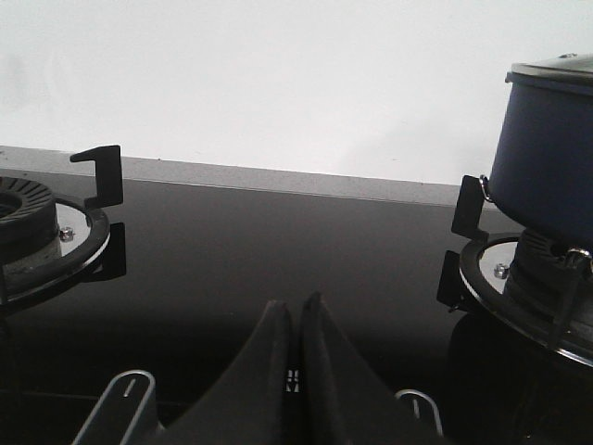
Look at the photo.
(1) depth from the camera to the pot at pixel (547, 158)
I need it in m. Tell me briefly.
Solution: The pot at pixel (547, 158) sits about 0.25 m away.
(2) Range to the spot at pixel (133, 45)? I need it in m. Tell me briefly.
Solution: About 0.50 m.
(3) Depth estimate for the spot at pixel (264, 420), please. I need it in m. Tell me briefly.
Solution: Its depth is about 0.06 m.
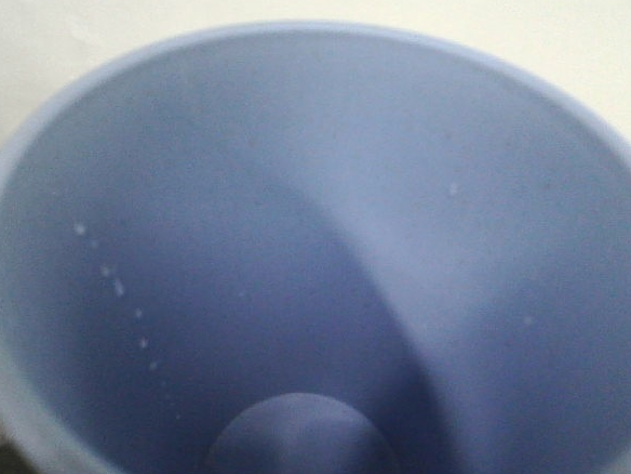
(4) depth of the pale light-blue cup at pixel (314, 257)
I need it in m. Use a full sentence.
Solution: The pale light-blue cup at pixel (314, 257) sits about 0.13 m away.
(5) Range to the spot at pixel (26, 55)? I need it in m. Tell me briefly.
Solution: About 0.40 m.
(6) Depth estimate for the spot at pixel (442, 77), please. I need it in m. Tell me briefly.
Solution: Its depth is about 0.09 m.
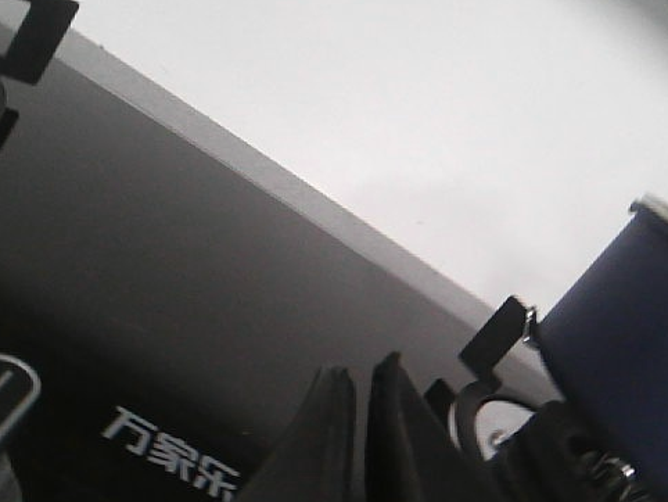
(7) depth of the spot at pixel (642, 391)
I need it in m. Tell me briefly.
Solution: The spot at pixel (642, 391) sits about 0.27 m away.
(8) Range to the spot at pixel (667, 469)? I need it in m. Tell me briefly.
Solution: About 0.26 m.
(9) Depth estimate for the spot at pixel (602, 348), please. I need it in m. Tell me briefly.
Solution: Its depth is about 0.29 m.
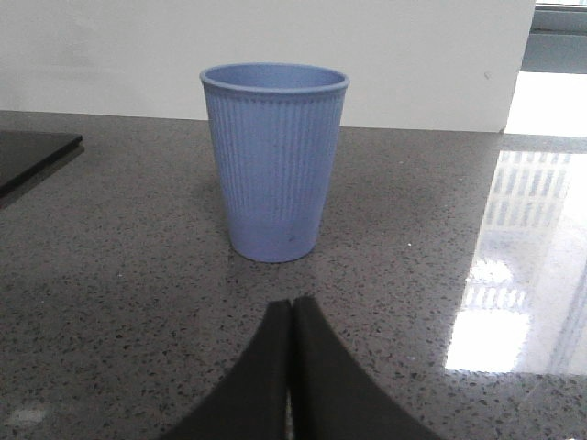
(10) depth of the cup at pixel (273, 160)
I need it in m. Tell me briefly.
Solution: The cup at pixel (273, 160) sits about 0.23 m away.
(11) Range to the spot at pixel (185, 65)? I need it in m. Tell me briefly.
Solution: About 0.52 m.
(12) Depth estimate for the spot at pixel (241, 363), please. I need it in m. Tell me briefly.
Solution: Its depth is about 0.08 m.
